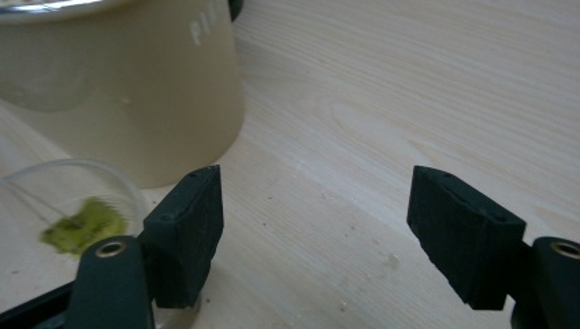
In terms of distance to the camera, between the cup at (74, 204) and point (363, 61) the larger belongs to point (363, 61).
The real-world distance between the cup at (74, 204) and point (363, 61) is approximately 26.2 cm.
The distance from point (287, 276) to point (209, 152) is 10.0 cm.
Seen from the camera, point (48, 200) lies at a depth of 20.9 cm.
